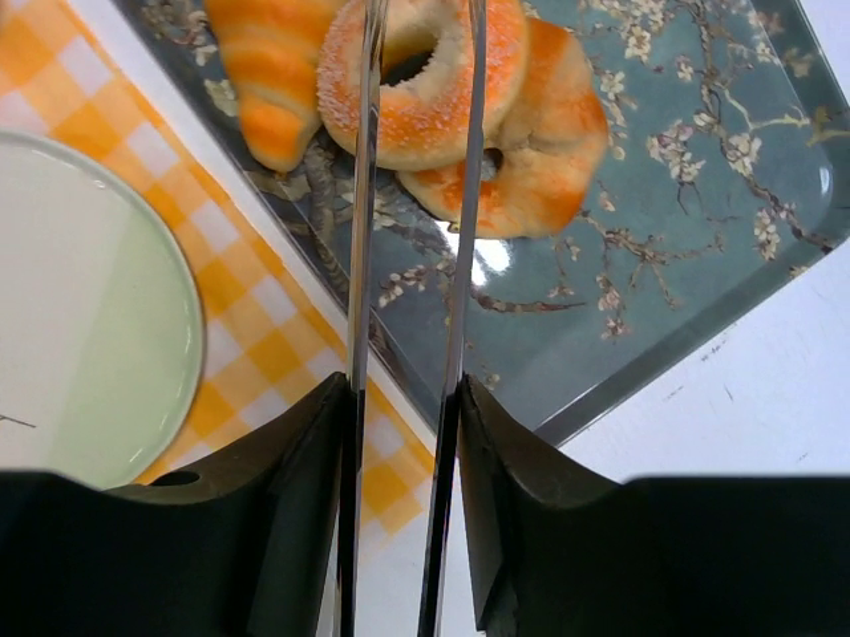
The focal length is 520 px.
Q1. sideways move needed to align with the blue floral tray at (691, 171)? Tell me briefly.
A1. Estimate: 16.5 cm to the right.

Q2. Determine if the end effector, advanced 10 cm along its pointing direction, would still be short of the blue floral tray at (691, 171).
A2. Yes

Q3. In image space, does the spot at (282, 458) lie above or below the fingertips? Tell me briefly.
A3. In the picture, the spot at (282, 458) is below the fingertips.

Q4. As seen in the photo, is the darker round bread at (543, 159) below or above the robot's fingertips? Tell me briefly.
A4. In the photo, the darker round bread at (543, 159) is above the robot's fingertips.

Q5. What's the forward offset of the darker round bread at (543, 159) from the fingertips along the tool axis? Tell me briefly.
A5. 15.3 cm or so.

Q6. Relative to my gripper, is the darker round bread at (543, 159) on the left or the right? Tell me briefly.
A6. The answer is right.

